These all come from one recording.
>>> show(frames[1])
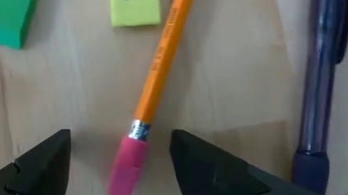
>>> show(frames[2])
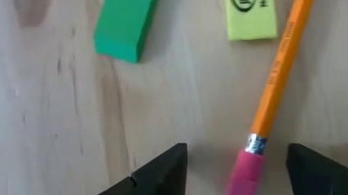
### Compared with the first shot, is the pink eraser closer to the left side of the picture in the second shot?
No

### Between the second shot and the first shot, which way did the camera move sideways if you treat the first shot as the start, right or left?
Left

